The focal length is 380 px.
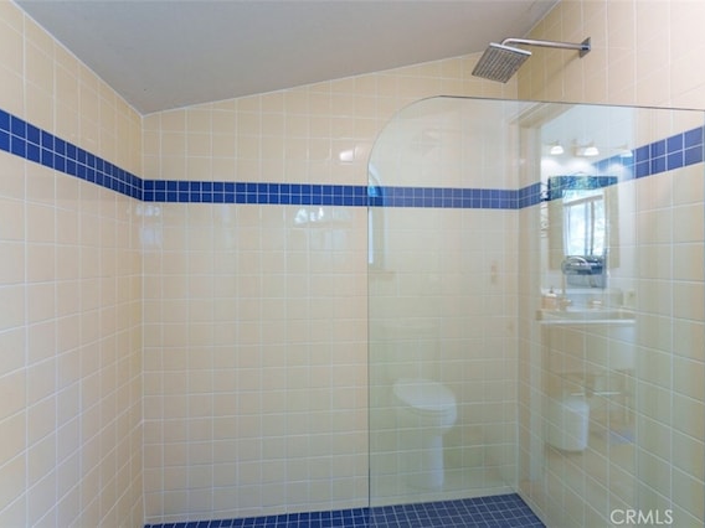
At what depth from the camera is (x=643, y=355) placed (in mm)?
1384

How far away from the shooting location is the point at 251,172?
193cm

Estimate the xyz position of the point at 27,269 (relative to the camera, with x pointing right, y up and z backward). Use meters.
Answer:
(-0.96, -0.02, -1.11)

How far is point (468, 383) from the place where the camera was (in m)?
2.00

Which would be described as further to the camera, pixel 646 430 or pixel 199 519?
pixel 199 519

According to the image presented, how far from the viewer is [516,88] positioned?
2.10 meters

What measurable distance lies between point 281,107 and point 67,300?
1301mm

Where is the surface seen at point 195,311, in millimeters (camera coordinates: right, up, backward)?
(-796, -242, -1906)

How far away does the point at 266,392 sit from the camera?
1948 millimetres

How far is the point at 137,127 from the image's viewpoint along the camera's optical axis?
6.00 feet

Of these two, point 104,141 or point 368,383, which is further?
point 368,383

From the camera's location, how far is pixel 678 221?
3.99ft

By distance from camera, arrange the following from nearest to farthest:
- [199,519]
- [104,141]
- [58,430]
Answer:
[58,430] → [104,141] → [199,519]

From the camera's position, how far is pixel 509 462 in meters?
2.02

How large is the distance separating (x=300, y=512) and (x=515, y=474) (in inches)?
45.5

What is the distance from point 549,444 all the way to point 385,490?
0.83 meters

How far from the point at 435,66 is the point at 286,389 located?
1.91 metres

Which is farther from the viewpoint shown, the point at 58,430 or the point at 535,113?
the point at 535,113

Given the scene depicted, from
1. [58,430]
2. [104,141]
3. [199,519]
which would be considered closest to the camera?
[58,430]

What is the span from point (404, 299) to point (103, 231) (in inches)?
54.3

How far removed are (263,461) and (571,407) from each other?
1.52 metres

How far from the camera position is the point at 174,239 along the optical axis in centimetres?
190

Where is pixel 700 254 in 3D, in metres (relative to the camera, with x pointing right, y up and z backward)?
(1.06, 0.03, -1.15)
